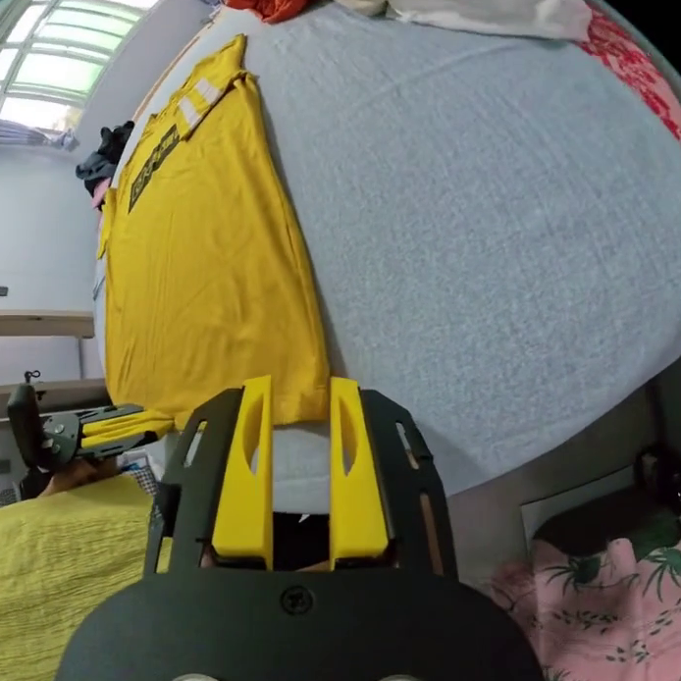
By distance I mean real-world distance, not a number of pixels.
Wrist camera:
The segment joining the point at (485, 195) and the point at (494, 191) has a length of 0.008 m.
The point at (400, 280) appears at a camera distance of 0.220 m.
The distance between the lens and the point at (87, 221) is 2.264 m.
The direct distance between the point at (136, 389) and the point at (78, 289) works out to 3.110 m.
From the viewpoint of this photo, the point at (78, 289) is 2.188 m away.
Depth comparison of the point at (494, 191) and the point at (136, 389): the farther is the point at (136, 389).
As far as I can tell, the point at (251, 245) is 0.308 m from the camera.
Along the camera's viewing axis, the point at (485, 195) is 0.190 m out.
